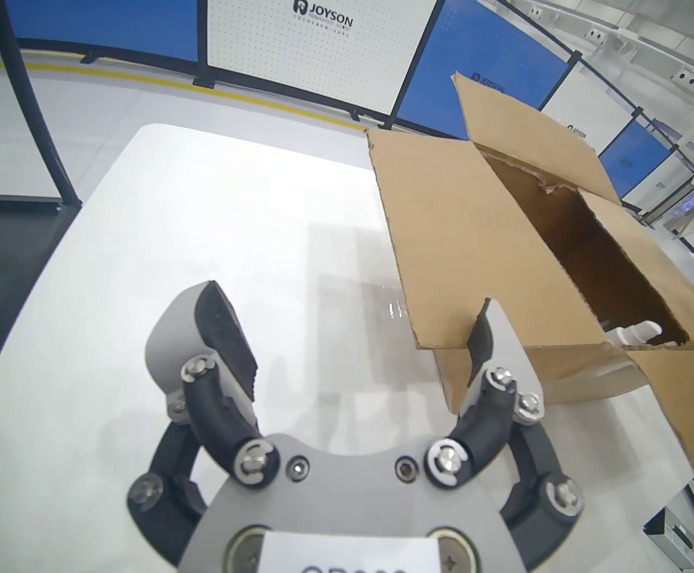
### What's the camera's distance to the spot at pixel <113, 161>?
1.117 metres

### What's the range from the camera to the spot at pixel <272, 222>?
0.333 metres

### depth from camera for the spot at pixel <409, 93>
2.133 metres

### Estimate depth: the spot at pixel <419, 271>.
0.150 metres

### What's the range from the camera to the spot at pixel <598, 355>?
0.163 metres

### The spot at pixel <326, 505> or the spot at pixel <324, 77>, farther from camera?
the spot at pixel <324, 77>

